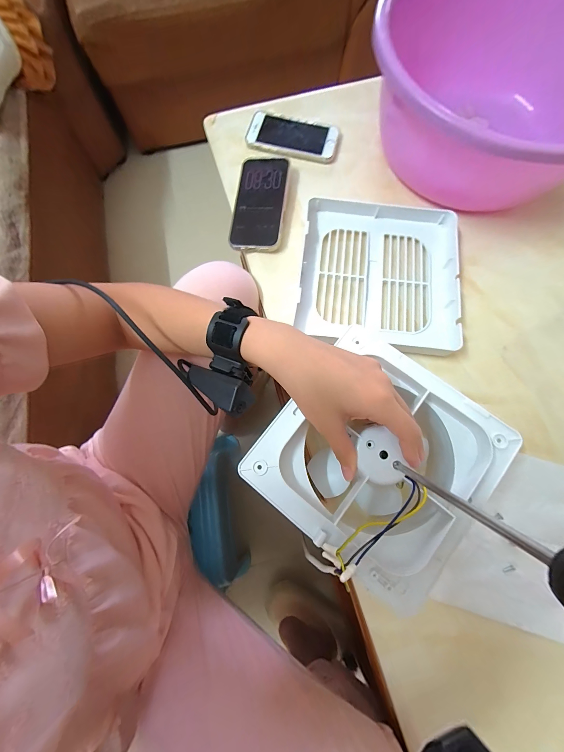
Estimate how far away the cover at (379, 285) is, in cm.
36.8
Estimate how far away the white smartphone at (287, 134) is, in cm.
43.9
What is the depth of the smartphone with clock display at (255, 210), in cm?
40.3
